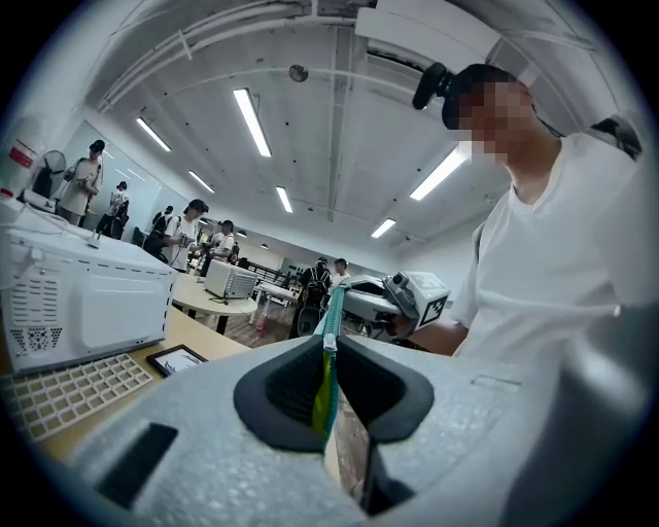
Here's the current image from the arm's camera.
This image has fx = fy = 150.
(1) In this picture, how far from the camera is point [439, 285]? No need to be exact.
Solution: 0.2 m
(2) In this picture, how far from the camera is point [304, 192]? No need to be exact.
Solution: 4.6 m
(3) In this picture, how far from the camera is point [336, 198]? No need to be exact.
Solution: 4.2 m
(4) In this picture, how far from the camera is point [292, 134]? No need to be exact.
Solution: 2.6 m
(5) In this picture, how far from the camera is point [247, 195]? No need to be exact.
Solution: 5.2 m
